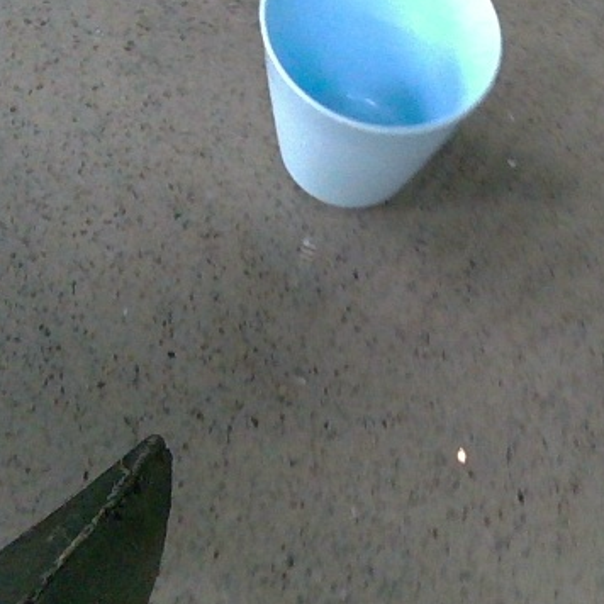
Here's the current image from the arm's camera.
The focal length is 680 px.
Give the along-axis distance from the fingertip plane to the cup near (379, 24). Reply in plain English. The axial distance from the jaws to the cup near (379, 24) is 191 millimeters.
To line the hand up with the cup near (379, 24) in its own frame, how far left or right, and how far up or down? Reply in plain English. Aligning the claw with the cup near (379, 24) in the tool frame takes 13 millimeters left and 33 millimeters up.
